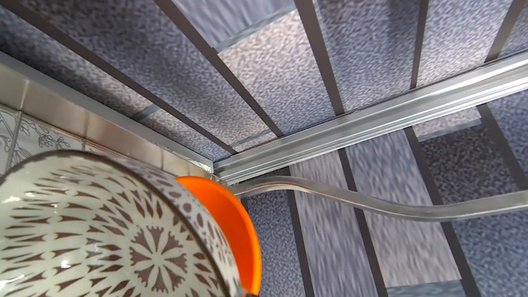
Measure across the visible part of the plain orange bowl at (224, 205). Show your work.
True size ~ 7.2 cm
Edges: (200, 177), (261, 277)
Size in pixels = sqrt((261 - 200)**2 + (277 - 177)**2) = 117 px
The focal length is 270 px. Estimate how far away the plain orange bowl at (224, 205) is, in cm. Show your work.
Distance = focal length * true size / size in pixels = 270 * 7.2 / 117 = 16.6 cm
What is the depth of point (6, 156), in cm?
17.6
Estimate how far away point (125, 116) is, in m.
0.316
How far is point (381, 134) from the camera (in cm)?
39.0
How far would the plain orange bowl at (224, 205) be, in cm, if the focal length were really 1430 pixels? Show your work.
Distance = focal length * true size / size in pixels = 1430 * 7.2 / 117 = 88.0 cm
